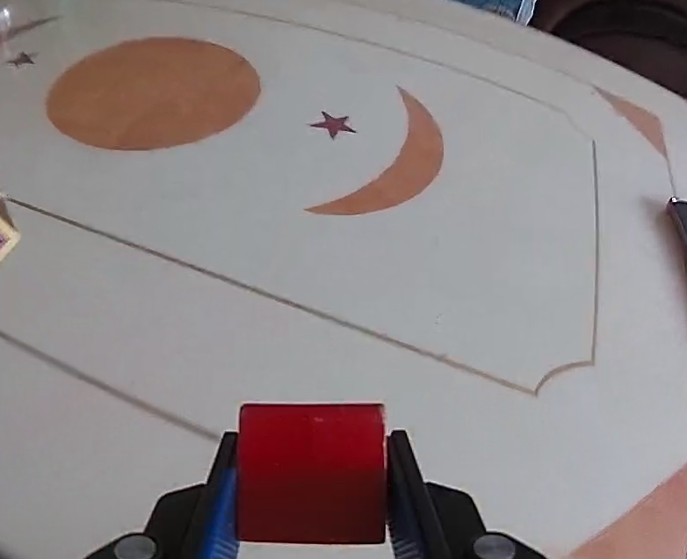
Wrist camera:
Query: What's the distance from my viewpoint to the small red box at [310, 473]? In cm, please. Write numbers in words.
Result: Ten centimetres.
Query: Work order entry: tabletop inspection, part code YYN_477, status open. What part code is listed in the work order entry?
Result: The part code listed is YYN_477.
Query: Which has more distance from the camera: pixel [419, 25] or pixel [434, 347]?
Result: Pixel [419, 25].
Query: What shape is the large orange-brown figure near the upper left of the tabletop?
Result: An oval
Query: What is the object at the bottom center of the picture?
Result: A red block
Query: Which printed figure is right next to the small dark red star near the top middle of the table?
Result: An orange-brown crescent moon is next to the star.
